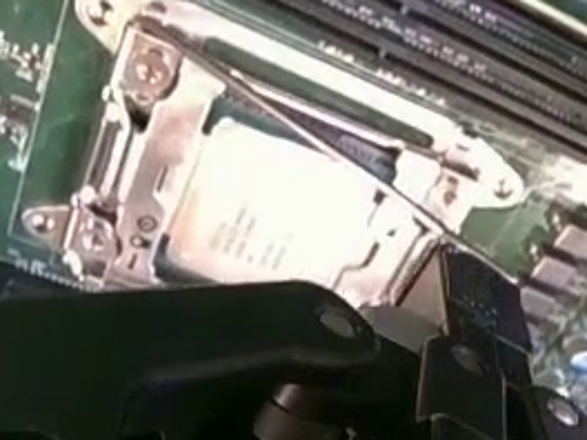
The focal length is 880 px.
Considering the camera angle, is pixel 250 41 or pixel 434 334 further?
pixel 250 41

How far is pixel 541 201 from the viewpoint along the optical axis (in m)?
0.206

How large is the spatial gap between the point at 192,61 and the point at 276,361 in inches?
4.01

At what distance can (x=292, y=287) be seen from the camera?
0.374ft

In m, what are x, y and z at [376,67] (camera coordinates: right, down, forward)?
(0.018, -0.032, 0.191)

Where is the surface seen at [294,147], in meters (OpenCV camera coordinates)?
(0.001, -0.015, 0.196)

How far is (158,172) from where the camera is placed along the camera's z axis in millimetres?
203

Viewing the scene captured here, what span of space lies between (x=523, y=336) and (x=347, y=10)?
8.1 cm

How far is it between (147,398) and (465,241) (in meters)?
0.137

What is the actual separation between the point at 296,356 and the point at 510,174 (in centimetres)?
11.6

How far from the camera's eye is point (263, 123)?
0.196 m

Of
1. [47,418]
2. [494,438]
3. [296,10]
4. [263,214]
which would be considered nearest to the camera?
[47,418]

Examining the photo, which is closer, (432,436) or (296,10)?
(432,436)

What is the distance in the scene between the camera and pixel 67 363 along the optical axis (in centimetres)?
8.4

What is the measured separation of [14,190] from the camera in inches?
8.54

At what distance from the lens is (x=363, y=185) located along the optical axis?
0.658ft

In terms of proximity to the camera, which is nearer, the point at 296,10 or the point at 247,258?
the point at 296,10

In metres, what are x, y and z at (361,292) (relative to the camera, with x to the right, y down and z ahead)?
(0.017, 0.018, 0.218)

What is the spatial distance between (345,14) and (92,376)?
11.8 cm

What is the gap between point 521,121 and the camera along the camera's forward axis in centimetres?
19.3

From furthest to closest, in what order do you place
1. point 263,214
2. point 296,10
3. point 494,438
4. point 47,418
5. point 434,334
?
point 263,214 → point 296,10 → point 434,334 → point 494,438 → point 47,418

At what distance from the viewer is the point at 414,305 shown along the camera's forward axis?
0.483ft

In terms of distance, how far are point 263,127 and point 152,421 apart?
0.113 metres
